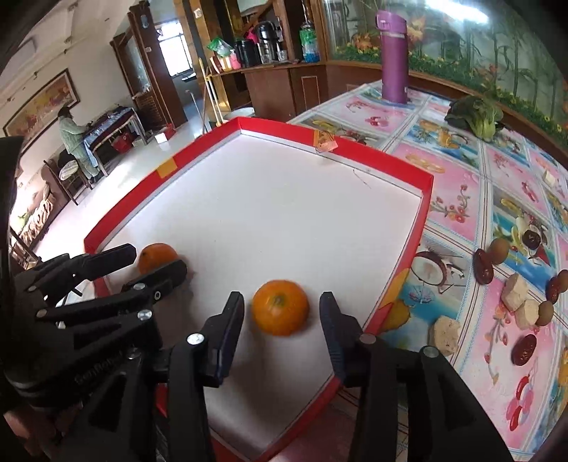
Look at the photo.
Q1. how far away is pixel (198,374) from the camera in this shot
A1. 6.2 centimeters

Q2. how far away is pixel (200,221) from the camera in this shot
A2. 19.1 centimeters

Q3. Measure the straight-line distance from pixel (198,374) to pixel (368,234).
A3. 14.9 centimeters

